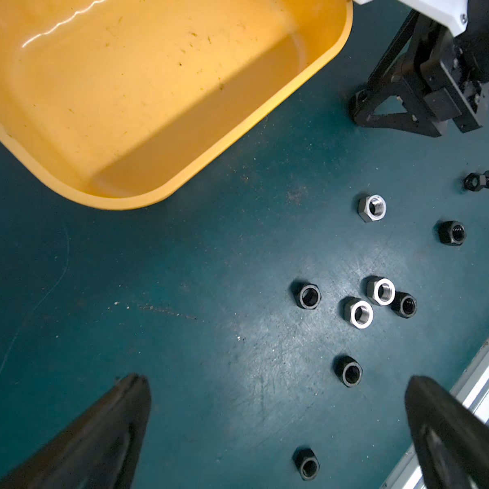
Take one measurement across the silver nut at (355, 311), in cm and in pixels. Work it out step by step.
Actual size ≈ 2.9 cm
Endpoints: (345, 306), (372, 319)
Size in pixels = √((372 − 345)² + (319 − 306)²) = 30 px
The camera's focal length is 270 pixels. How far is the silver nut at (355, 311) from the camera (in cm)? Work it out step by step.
Depth = focal length × actual size / size in pixels = 270 × 2.9 / 30 = 26.1 cm
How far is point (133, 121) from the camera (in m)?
0.214
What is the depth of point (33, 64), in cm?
19.6
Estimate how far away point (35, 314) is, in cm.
19.1
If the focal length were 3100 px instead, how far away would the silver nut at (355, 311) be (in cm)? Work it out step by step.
Depth = focal length × actual size / size in pixels = 3100 × 2.9 / 30 = 299.7 cm
